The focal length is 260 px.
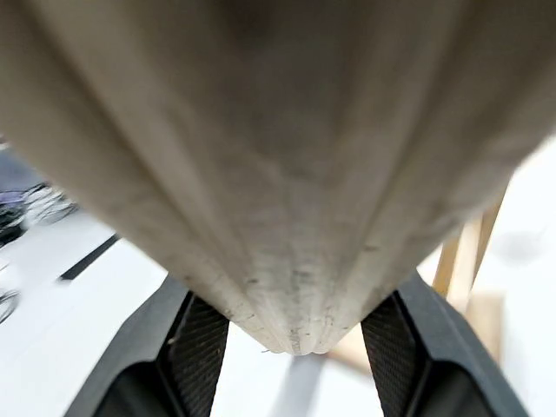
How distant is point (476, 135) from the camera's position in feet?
0.124

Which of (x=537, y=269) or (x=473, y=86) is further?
(x=537, y=269)

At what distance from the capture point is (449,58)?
3.4cm

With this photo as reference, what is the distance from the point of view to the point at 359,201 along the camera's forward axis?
4.4 centimetres

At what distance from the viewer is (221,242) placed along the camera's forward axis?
5.2 centimetres

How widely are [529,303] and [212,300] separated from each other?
0.378 m

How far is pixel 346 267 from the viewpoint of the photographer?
57 mm

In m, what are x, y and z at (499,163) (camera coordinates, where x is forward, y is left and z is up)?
(0.040, -0.033, 0.009)

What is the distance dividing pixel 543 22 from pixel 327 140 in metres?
0.030

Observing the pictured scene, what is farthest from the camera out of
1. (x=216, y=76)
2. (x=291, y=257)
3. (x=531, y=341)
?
(x=531, y=341)

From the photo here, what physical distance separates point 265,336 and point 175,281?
46 millimetres

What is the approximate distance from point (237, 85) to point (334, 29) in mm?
13

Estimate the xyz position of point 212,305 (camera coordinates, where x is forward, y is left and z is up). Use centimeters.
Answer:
(7.2, 2.0, -2.2)

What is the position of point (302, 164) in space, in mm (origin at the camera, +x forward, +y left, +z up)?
(40, -2, 9)

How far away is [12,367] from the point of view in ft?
1.340

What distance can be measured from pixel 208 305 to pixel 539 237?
0.472 meters

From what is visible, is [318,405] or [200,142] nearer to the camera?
[200,142]

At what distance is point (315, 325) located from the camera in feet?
0.275

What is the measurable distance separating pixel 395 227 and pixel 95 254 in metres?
0.762

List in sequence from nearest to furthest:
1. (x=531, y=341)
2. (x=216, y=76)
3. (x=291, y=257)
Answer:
(x=216, y=76) < (x=291, y=257) < (x=531, y=341)

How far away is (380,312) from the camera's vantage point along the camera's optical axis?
72 mm

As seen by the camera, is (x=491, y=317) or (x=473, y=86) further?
(x=491, y=317)

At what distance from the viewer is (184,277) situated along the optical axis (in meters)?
0.061
